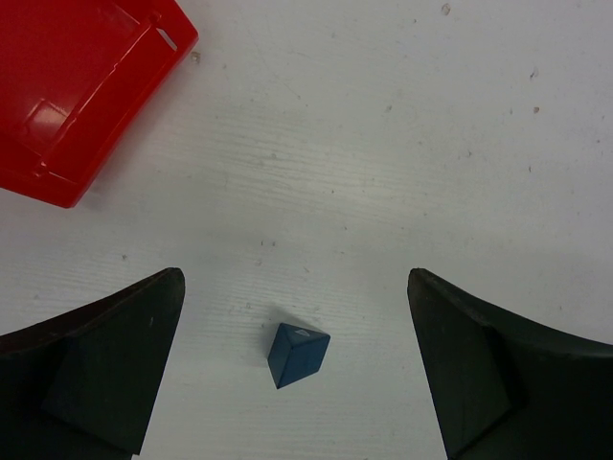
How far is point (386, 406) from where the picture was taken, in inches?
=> It's roughly 11.7 inches from the lens.
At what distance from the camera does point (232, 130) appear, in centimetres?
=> That's 23.9 centimetres.
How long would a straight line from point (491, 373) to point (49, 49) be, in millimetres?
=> approx 261 millimetres
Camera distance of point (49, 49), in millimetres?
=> That's 206 millimetres.
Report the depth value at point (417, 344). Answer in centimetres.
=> Around 29.7 centimetres.
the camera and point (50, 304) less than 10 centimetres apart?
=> No
